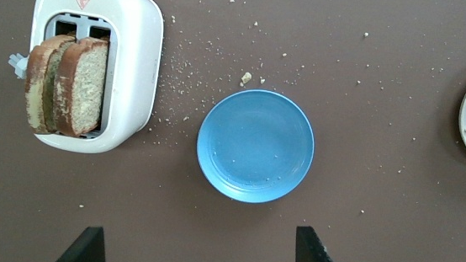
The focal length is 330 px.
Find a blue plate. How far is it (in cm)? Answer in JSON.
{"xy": [255, 144], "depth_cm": 56.7}
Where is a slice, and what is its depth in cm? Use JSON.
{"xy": [45, 56], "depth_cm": 32.8}
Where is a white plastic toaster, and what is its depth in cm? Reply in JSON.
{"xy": [96, 5], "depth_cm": 37.8}
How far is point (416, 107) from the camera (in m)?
0.559
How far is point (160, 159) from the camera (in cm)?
57.8
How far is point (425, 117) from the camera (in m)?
0.562
